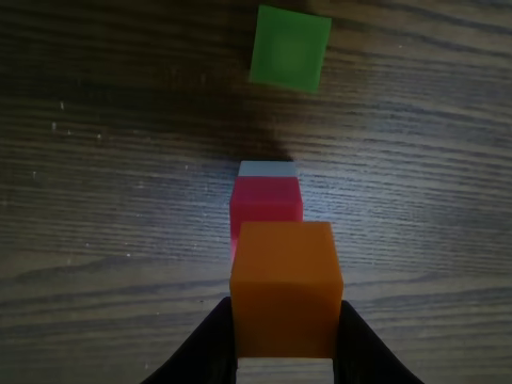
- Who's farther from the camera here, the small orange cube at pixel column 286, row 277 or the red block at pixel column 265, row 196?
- the red block
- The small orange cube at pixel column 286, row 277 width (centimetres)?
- about 2.5 cm
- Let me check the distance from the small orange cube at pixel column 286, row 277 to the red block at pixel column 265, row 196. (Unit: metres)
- about 0.047 m
